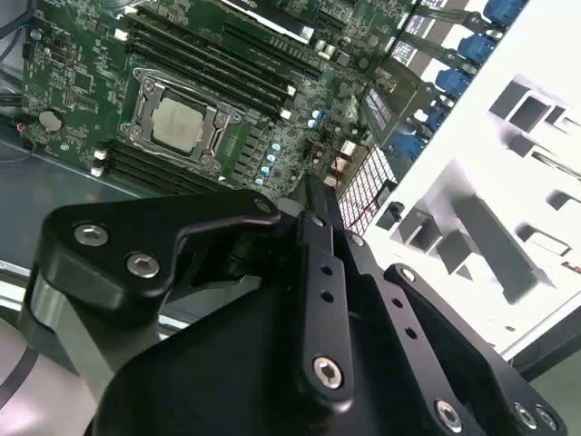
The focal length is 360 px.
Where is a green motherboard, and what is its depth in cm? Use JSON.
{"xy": [158, 95], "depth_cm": 32.2}
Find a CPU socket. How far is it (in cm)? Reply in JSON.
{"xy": [180, 120], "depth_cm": 33.2}
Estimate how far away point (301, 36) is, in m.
0.237
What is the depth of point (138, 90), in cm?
32.5
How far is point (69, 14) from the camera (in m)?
0.295
